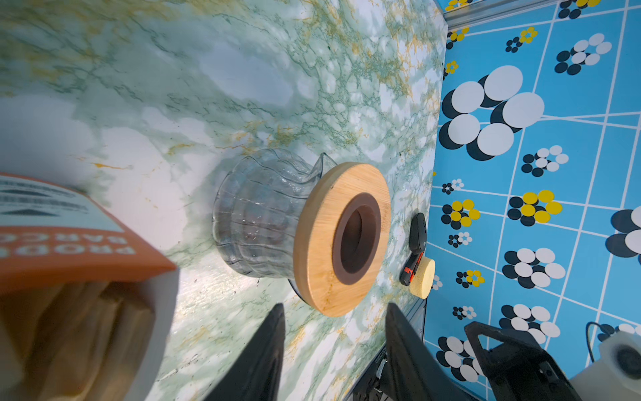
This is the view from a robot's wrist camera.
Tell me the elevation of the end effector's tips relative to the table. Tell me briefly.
To bring its tips level with the table, the hand must descend 13.6 centimeters.
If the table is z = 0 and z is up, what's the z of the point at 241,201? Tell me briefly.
Relative to the table, the height of the point at 241,201 is 3.7 centimeters.
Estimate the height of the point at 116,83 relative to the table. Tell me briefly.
Relative to the table, the height of the point at 116,83 is 0.0 centimeters.
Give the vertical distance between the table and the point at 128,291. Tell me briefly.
The point at 128,291 is 9.6 centimeters above the table.
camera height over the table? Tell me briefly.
The camera is 18.9 centimeters above the table.
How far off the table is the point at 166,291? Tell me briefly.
Measured up from the table, the point at 166,291 is at 10.7 centimeters.
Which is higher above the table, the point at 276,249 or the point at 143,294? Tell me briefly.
Of the point at 276,249 and the point at 143,294, the point at 143,294 is higher.
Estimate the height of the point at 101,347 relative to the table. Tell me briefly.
Relative to the table, the height of the point at 101,347 is 9.4 centimeters.
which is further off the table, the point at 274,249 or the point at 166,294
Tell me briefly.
The one that's higher is the point at 166,294.
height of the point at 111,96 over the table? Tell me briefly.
The point at 111,96 is 0.0 centimeters above the table.
